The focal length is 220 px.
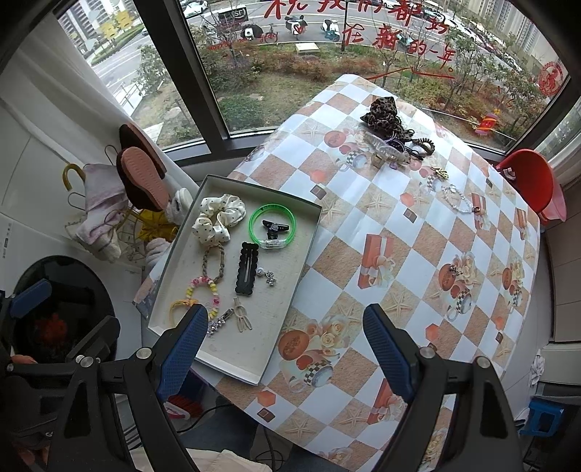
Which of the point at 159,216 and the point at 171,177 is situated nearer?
the point at 171,177

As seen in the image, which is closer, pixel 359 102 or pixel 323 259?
pixel 323 259

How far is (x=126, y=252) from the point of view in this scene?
0.839 m

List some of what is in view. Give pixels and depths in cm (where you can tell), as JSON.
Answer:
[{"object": "tray", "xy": [291, 287], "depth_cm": 34.3}, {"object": "red chair", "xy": [529, 182]}]

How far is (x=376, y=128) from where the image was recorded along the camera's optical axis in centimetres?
39.4

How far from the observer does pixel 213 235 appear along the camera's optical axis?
0.339 m

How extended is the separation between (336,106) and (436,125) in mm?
281

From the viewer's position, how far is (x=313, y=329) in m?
0.327

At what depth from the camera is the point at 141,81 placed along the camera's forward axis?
93.4 centimetres

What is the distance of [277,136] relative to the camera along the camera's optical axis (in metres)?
0.419

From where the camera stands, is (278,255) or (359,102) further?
(359,102)

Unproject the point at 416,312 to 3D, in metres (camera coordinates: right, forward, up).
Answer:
(0.222, 0.319, -0.108)

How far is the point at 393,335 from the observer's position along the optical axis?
0.084 metres

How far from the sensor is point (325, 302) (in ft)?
1.103

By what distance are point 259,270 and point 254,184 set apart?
14.0 cm

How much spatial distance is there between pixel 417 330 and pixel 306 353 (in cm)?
19.2

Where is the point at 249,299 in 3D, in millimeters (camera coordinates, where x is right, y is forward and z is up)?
(-55, 339, -81)

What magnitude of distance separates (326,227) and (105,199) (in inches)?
23.87
